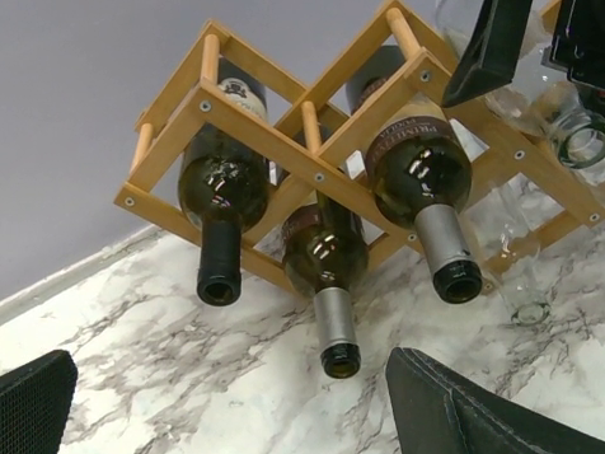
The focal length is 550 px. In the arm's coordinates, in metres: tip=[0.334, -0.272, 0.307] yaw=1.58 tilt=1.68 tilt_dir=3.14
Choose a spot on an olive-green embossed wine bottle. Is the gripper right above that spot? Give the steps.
Olive-green embossed wine bottle: at (223, 186)
Where the gripper would land: below the image
Offset right in the image: about -0.030 m
Offset up in the image: about 0.260 m
Image right, in the arm's axes = (cos(yaw), sin(yaw)) = (cos(1.58), sin(1.58)) = (-0.009, 1.000)
Image up, in the arm's axes = (-sin(yaw), cos(yaw)) = (-1.000, -0.009)
Move = offset right * image right + offset up * image up = -0.030 * (-0.009, 1.000) + 0.260 * (-1.000, -0.009) = (-0.260, -0.032) m
Target = tip + move = (0.334, -0.272) + (-0.260, -0.032) = (0.074, -0.304) m
Length of the move = sqrt((-0.260)^2 + (-0.032)^2) = 0.262 m
Lined up (within 0.02 m)? 0.262 >= 0.02, so no
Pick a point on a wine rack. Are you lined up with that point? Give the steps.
Wine rack: at (190, 106)
Where the gripper would land: below the image
Offset right in the image: about -0.043 m
Offset up in the image: about 0.274 m
Image right, in the arm's axes = (cos(yaw), sin(yaw)) = (cos(1.58), sin(1.58)) = (-0.009, 1.000)
Image up, in the arm's axes = (-sin(yaw), cos(yaw)) = (-1.000, -0.009)
Move = offset right * image right + offset up * image up = -0.043 * (-0.009, 1.000) + 0.274 * (-1.000, -0.009) = (-0.274, -0.045) m
Target = tip + move = (0.334, -0.272) + (-0.274, -0.045) = (0.060, -0.317) m
Length of the move = sqrt((-0.274)^2 + (-0.045)^2) = 0.278 m
Lined up (within 0.02 m)? 0.278 >= 0.02, so no
